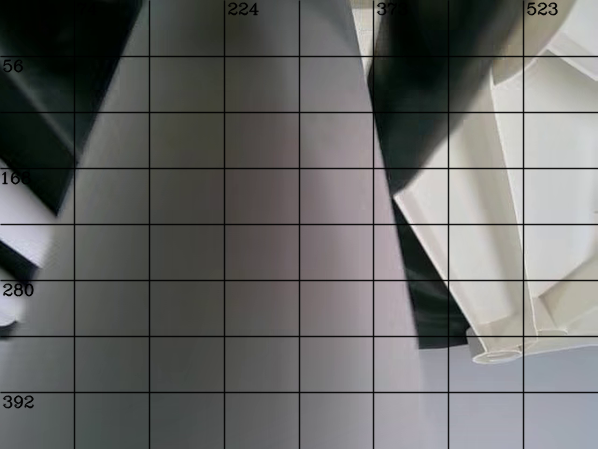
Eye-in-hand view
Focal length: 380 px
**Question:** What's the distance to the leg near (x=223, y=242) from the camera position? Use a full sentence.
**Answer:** The z-distance from the camera to the leg near (x=223, y=242) is 4.7 cm.

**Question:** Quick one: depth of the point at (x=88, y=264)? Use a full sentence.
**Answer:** From the viewpoint of this photo, the point at (x=88, y=264) is 4.6 cm away.

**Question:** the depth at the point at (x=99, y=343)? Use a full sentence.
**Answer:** The point at (x=99, y=343) appears at a camera distance of 4.1 cm.

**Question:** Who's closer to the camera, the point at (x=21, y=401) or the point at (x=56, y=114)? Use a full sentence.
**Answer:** Between the point at (x=21, y=401) and the point at (x=56, y=114), the one closer to the camera is the point at (x=21, y=401).

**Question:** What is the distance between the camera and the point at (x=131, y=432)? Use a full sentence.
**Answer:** The point at (x=131, y=432) is at a depth of 3.6 cm.

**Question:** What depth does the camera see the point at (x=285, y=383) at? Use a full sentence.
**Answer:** From the viewpoint of this photo, the point at (x=285, y=383) is 4.0 cm away.

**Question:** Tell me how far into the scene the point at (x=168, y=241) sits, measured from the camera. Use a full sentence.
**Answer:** Measured from the camera, the point at (x=168, y=241) is 4.6 cm away.

